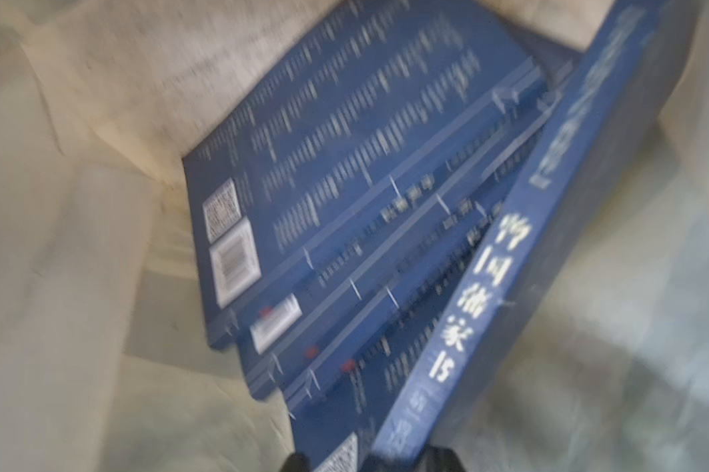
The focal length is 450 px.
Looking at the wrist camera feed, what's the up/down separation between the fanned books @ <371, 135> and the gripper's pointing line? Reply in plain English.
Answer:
The fanned books @ <371, 135> is 31 millimetres up.
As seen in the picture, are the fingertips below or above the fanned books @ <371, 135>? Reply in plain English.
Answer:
In the picture, the fingertips are below the fanned books @ <371, 135>.
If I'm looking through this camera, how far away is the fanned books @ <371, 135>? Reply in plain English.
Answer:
I'd say 178 millimetres.
